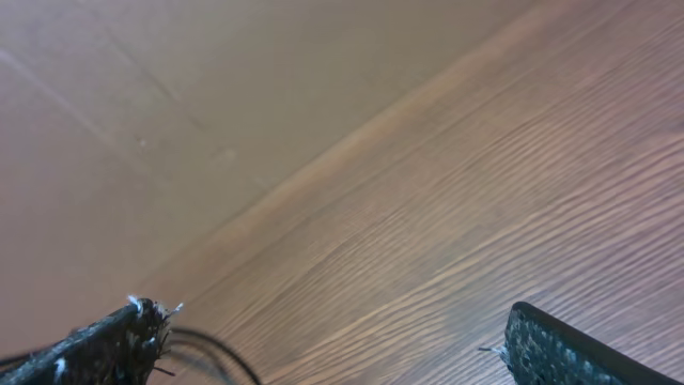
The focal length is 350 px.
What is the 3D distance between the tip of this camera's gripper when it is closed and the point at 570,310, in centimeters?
25.9

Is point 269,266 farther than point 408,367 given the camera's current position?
Yes

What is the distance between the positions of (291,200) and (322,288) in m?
0.227

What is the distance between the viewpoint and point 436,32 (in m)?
0.605

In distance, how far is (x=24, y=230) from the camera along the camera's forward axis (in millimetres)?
641

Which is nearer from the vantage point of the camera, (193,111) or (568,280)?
(568,280)

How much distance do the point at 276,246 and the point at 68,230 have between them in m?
0.430

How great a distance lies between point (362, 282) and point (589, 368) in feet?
1.149

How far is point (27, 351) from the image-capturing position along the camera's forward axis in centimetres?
79.3

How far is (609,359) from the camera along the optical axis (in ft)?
0.205

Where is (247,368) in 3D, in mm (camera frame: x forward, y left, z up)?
(420, 112, -216)

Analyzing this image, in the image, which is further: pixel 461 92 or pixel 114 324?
pixel 461 92

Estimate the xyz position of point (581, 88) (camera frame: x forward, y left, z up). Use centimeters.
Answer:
(41.5, -29.3, 12.4)

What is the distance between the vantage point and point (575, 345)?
2.69 inches

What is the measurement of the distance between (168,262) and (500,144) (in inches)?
26.83

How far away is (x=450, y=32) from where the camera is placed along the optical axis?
2.001ft

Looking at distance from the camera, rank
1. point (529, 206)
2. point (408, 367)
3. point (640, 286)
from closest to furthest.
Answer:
point (640, 286), point (408, 367), point (529, 206)

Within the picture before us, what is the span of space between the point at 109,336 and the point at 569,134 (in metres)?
0.443

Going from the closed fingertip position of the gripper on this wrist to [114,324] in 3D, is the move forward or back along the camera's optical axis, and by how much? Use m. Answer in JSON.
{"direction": "back", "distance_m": 0.019}

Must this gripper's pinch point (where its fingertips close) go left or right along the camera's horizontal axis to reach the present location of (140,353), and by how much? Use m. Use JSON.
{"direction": "left", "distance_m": 0.047}

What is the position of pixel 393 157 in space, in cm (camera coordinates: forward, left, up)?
(53.7, -8.5, 5.1)

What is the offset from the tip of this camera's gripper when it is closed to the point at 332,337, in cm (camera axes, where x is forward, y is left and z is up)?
(28.4, 0.6, -12.6)

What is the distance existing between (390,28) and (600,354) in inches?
23.93

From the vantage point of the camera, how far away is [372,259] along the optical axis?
1.388ft

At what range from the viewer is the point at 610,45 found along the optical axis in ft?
1.427

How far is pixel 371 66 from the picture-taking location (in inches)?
24.23

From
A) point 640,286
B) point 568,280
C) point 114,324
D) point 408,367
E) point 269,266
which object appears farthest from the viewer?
point 269,266
